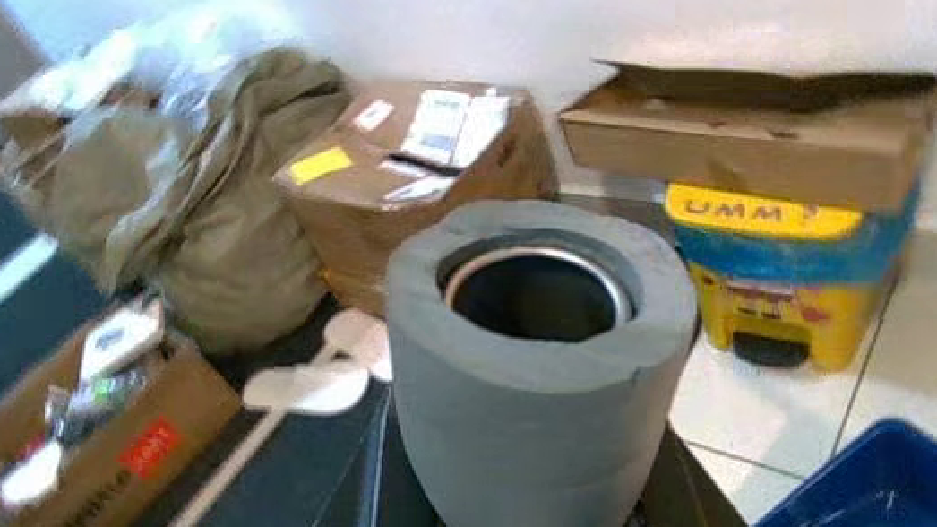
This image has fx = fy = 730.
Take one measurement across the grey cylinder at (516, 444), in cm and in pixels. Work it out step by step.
Actual size ≈ 2.3 cm
Edge pixels: (405, 444), (658, 444)
Apparent size = 658 − 405 = 253 px
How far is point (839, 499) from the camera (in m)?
0.817
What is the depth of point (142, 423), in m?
1.193
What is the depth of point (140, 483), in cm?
121.7
